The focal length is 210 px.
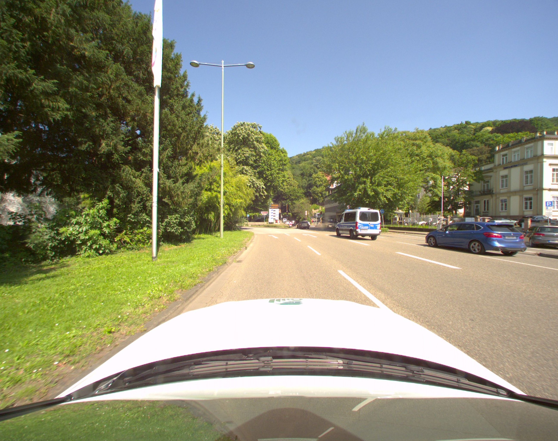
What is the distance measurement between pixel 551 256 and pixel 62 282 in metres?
17.7

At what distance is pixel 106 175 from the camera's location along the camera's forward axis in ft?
26.1

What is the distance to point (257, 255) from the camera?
9133mm

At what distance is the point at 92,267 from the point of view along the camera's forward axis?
6.03 m

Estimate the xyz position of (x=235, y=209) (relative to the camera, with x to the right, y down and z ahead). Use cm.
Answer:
(-535, -110, 2346)

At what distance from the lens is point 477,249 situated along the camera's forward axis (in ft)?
32.2

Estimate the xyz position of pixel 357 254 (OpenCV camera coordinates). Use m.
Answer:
(3.18, 1.49, 8.95)

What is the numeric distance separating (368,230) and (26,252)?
16.7m

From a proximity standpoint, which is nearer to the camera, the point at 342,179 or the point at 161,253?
the point at 161,253

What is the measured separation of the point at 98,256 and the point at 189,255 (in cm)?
310

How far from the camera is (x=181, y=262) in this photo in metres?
6.49

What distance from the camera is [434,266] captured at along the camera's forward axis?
21.5 feet

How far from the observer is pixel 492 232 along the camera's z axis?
9.25 m

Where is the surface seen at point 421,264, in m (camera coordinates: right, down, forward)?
(4.55, 1.46, 6.85)

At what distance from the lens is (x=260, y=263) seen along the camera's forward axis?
735 cm

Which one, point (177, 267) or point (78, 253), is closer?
point (177, 267)

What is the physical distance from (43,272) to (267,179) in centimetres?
5760

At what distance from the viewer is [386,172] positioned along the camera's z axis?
84.9 ft

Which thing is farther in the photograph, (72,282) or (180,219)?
(180,219)

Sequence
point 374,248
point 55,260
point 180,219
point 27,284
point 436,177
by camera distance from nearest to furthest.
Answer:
point 27,284 → point 55,260 → point 180,219 → point 374,248 → point 436,177

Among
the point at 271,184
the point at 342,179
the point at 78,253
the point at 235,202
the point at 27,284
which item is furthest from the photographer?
the point at 271,184

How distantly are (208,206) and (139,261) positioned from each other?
34.0 feet

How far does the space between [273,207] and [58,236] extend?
39794 millimetres
